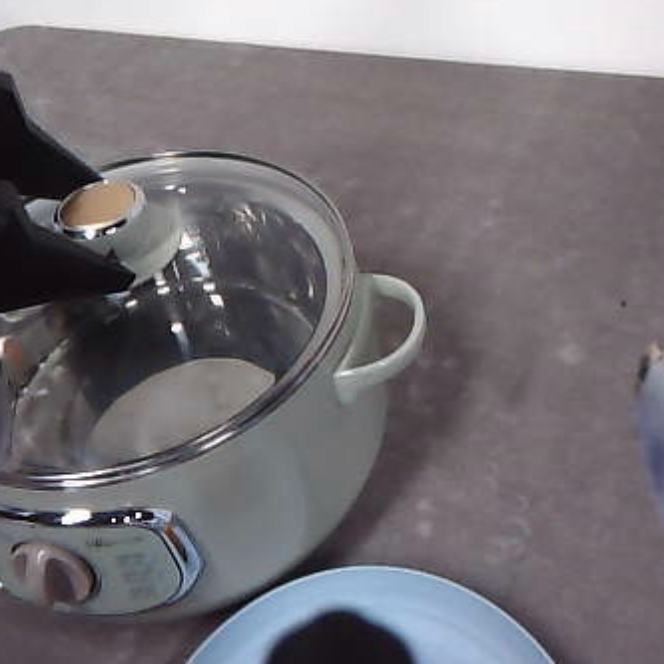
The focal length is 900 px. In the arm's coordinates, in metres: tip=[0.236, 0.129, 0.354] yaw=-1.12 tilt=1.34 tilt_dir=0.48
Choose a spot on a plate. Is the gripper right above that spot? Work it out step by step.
Plate: pixel (469, 629)
Where the gripper would land: below the image
Gap right in the image ≈ 0.038 m
Gap up in the image ≈ 0.144 m
Image right, in the arm's axes = (cos(yaw), sin(yaw)) = (cos(-1.12), sin(-1.12)) = (0.436, -0.900)
Image up, in the arm's axes = (-sin(yaw), cos(yaw)) = (0.900, 0.436)
Move = gap right * image right + gap up * image up = 0.038 * (0.436, -0.900) + 0.144 * (0.900, 0.436) = (0.146, 0.029) m
New position = tip + move = (0.236, 0.129) + (0.146, 0.029) = (0.382, 0.158) m
Distance to move = sqrt(0.146^2 + 0.029^2) = 0.149 m
Lined up (within 0.02 m)? 0.149 >= 0.02, so no
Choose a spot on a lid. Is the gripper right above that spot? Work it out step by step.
Lid: pixel (212, 310)
Where the gripper would land: below the image
Gap right in the image ≈ -0.099 m
Gap up in the image ≈ 0.335 m
Image right, in the arm's axes = (cos(yaw), sin(yaw)) = (cos(-1.12), sin(-1.12)) = (0.436, -0.900)
Image up, in the arm's axes = (-sin(yaw), cos(yaw)) = (0.900, 0.436)
Move = gap right * image right + gap up * image up = -0.099 * (0.436, -0.900) + 0.335 * (0.900, 0.436) = (0.258, 0.235) m
New position = tip + move = (0.236, 0.129) + (0.258, 0.235) = (0.494, 0.364) m
Distance to move = sqrt(0.258^2 + 0.235^2) = 0.349 m
Lined up (within 0.02 m)? 0.349 >= 0.02, so no
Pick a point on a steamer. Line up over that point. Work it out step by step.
Steamer: pixel (270, 481)
Where the gripper would land: below the image
Gap right in the image ≈ -0.049 m
Gap up in the image ≈ 0.174 m
Image right, in the arm's axes = (cos(yaw), sin(yaw)) = (cos(-1.12), sin(-1.12)) = (0.436, -0.900)
Image up, in the arm's axes = (-sin(yaw), cos(yaw)) = (0.900, 0.436)
Move = gap right * image right + gap up * image up = -0.049 * (0.436, -0.900) + 0.174 * (0.900, 0.436) = (0.135, 0.120) m
New position = tip + move = (0.236, 0.129) + (0.135, 0.120) = (0.371, 0.249) m
Distance to move = sqrt(0.135^2 + 0.120^2) = 0.181 m
Already lined up (within 0.02 m)? 0.181 >= 0.02, so no
